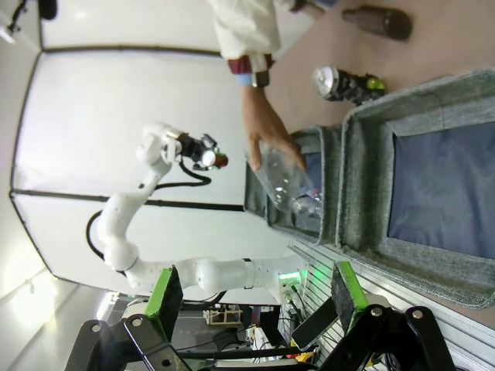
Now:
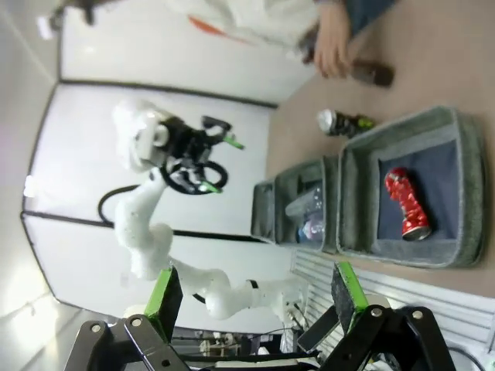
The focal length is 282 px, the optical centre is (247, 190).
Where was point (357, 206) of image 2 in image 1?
[364, 194]
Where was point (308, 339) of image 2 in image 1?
[305, 336]
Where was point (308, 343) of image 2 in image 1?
[304, 339]
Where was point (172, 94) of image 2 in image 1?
[162, 55]
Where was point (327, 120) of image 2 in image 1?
[327, 81]
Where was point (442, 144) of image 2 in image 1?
[483, 123]
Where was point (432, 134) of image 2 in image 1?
[468, 107]
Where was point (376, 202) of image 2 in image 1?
[388, 188]
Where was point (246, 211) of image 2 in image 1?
[243, 178]
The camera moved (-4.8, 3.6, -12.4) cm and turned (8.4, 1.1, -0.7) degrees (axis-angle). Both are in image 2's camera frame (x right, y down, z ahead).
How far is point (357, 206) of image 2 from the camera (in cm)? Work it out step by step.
Match in image 1: (364, 194)
Lens distortion: too large to triangulate
Depth by eye ≈ 53.4 cm
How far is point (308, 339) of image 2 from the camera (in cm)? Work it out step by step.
Match in image 1: (305, 336)
Lens distortion: too large to triangulate
Depth by eye ≈ 71.0 cm
